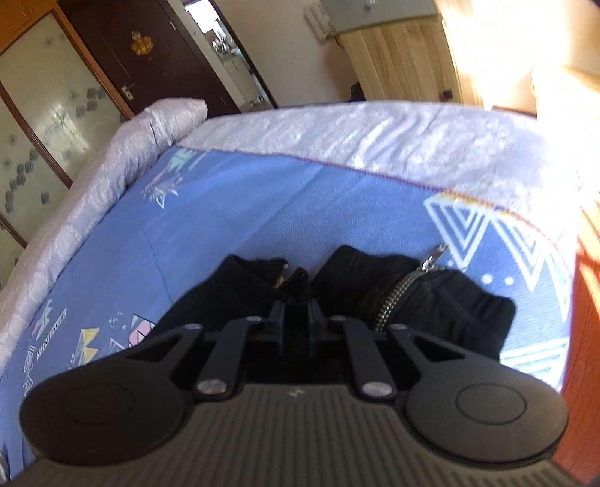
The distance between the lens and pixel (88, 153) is 151.1 centimetres.
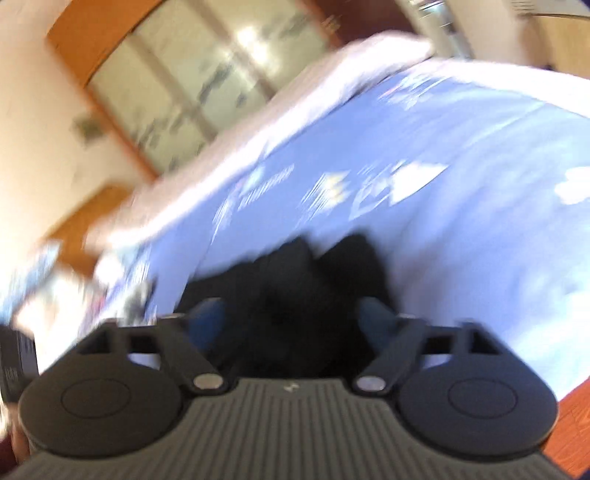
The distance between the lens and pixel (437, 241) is 24.2 centimetres.
